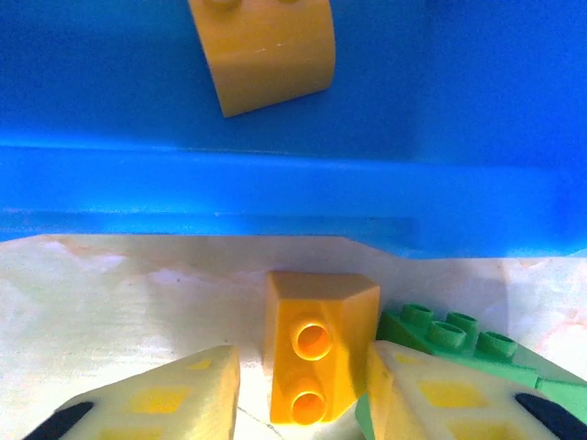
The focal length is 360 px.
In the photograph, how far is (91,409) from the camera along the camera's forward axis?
0.062m

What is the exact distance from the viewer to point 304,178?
0.054 metres

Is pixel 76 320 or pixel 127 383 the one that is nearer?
pixel 127 383

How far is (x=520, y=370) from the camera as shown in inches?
3.62

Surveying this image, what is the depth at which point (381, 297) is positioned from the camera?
0.118 meters

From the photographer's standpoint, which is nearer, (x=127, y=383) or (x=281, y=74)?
(x=127, y=383)

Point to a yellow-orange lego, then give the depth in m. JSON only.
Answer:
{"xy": [316, 312], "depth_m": 0.086}

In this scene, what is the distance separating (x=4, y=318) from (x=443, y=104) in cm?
13.9

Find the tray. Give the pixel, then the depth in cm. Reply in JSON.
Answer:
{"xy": [275, 183], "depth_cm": 5.3}

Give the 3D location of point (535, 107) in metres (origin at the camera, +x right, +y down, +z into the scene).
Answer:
(0.048, -0.023, 0.071)

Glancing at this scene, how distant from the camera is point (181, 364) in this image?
0.079 meters

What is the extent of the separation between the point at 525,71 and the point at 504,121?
0.011m

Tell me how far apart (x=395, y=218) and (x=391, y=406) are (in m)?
0.040

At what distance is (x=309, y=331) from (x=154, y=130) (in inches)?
2.69

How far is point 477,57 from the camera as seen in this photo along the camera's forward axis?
0.290 ft

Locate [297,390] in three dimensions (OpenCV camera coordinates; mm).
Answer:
(0, 40, 83)

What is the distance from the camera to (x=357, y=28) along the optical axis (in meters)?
0.105

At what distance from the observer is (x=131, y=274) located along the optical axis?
0.105m

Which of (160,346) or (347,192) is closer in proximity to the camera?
(347,192)
